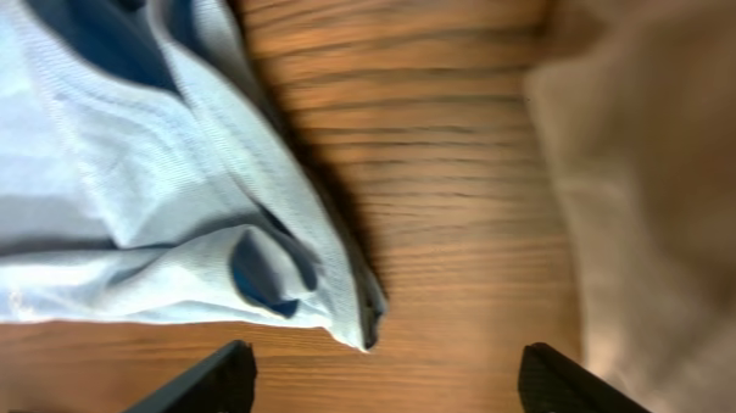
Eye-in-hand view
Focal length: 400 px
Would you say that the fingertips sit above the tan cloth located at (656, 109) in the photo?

No.

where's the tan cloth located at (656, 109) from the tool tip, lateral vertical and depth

0.061 m to the right, then 0.057 m up, then 0.020 m forward.

